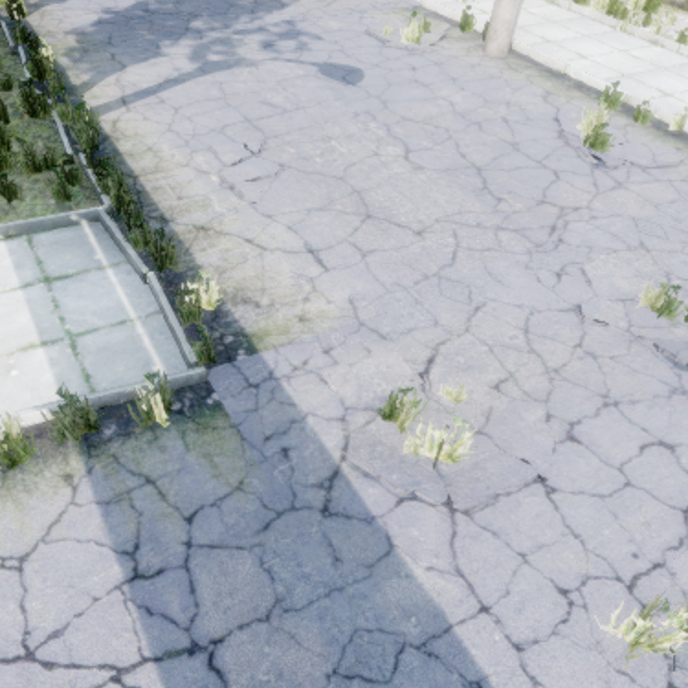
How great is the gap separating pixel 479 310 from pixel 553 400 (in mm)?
1361

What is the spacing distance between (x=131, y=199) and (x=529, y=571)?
6163 mm

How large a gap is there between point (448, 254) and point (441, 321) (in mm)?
1286

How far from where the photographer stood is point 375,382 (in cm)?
552

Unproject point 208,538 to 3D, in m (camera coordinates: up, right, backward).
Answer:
(-1.45, -1.01, -4.12)

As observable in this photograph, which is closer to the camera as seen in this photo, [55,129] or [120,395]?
[120,395]

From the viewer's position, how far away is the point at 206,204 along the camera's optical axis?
25.2 feet

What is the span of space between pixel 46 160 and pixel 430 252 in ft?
17.0

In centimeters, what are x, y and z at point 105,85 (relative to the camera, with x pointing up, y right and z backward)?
(423, -404, -1026)

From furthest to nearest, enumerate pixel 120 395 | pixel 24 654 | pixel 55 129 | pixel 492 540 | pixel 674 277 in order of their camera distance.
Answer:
1. pixel 55 129
2. pixel 674 277
3. pixel 120 395
4. pixel 492 540
5. pixel 24 654

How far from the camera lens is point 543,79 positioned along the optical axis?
1189 centimetres

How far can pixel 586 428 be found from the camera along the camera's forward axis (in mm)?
5371

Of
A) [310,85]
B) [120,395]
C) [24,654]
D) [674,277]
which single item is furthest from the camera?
[310,85]

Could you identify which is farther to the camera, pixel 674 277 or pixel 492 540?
pixel 674 277

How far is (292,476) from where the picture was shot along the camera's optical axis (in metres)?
4.63

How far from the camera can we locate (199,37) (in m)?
12.3

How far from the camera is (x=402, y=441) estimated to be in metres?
5.04

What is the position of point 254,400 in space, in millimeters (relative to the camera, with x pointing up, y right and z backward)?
(-535, -824, -5216)

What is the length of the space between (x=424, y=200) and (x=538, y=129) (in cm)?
318

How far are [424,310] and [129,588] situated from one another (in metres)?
4.06

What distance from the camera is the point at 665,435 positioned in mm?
5400

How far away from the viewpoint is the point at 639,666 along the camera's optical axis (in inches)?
149

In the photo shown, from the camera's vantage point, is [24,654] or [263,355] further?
[263,355]
